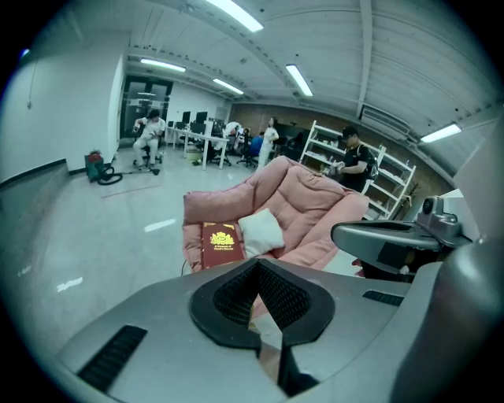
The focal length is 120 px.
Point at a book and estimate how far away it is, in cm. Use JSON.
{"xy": [220, 242], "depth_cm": 48.8}
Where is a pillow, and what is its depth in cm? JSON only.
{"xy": [260, 231], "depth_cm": 57.1}
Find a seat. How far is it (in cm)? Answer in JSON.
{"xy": [307, 197], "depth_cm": 61.5}
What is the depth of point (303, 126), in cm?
341.2
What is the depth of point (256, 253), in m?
0.539
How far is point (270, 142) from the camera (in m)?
2.808
